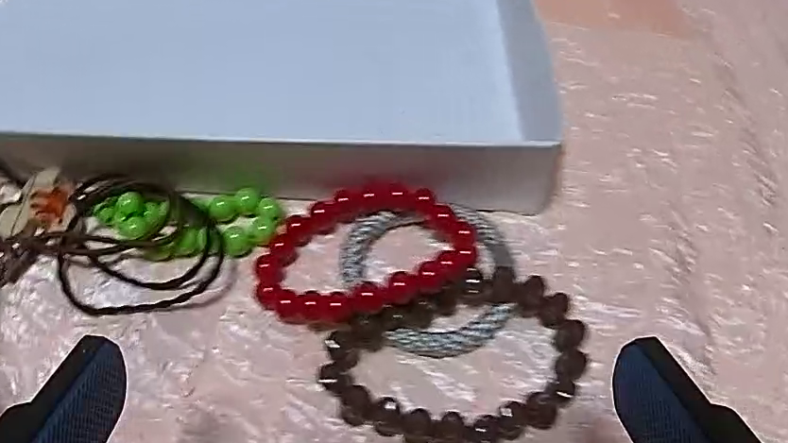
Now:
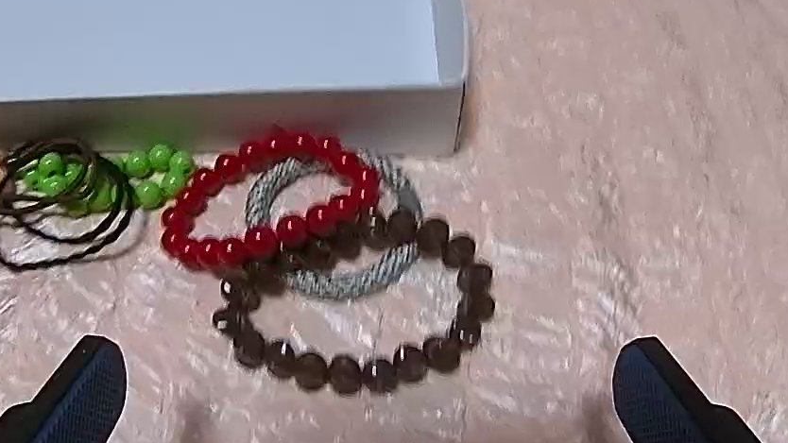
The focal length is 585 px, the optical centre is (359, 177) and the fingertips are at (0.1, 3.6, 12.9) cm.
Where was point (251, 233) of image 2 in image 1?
[357, 290]
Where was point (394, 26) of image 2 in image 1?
[469, 75]
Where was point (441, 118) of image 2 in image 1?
[533, 176]
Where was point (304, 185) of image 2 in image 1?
[398, 237]
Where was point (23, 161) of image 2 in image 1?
[95, 198]
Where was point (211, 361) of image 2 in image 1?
[313, 417]
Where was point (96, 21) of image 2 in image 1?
[159, 48]
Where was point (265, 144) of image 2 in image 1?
[359, 196]
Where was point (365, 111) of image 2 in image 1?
[459, 167]
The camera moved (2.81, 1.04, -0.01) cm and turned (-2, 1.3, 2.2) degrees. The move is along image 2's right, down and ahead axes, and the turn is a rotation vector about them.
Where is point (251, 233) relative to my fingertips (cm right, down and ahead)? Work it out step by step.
Match in image 1: (357, 290)
Lens distortion: small
Corrected for the turn = (357, 290) rotated by (2, -1.3, -2.2) degrees = (348, 269)
Shift in x = 348 - 251 = 97 px
Pixels from centre = 348 - 359 = -11 px
Depth = (focal length * move right - pixels from centre * move ahead) / shift = (585 * 2.81 - (-11) * (-0.01)) / 97 = (1643.85 - 0.11) / 97 = 1643.74 / 97 = 16.9 cm
Right of the camera = (x - centre x) * depth / focal length = (251 - 359) * 16.9 / 585 = -3.1 cm
Down from the camera = (y - centre y) * depth / focal length = (233 - 177) * 16.9 / 585 = 1.6 cm
From the fingertips = (right, down, depth) - fingertips = (-3.1, 1.6, 16.9) - (0.1, 3.6, 12.9) = (-3.2, -2.0, 4.0) cm
Is that point where the fingertips would close? no
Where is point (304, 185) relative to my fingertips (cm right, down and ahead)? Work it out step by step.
Match in image 1: (398, 237)
Lens distortion: small
Corrected for the turn = (398, 237) rotated by (2, -1.3, -2.2) degrees = (386, 215)
Shift in x = 386 - 304 = 82 px
Pixels from centre = 386 - 359 = 27 px
Depth = (focal length * move right - pixels from centre * move ahead) / shift = (585 * 2.81 - 27 * (-0.01)) / 82 = (1643.85 - (-0.27)) / 82 = 1644.12 / 82 = 20.1 cm
Right of the camera = (x - centre x) * depth / focal length = (304 - 359) * 20.1 / 585 = -1.9 cm
Down from the camera = (y - centre y) * depth / focal length = (185 - 177) * 20.1 / 585 = 0.3 cm
From the fingertips = (right, down, depth) - fingertips = (-1.9, 0.3, 20.1) - (0.1, 3.6, 12.9) = (-2.0, -3.3, 7.2) cm
Is that point where the fingertips would close? no
